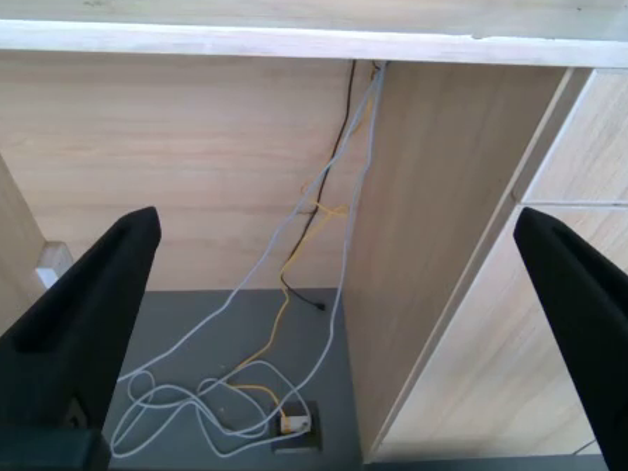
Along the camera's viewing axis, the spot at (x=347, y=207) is 1063mm out.
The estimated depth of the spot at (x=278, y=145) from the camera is 943mm.
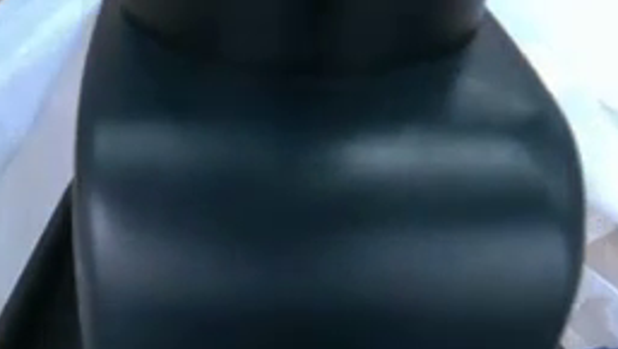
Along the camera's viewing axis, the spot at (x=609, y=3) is 212mm out.
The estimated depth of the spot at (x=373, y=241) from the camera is 56mm.
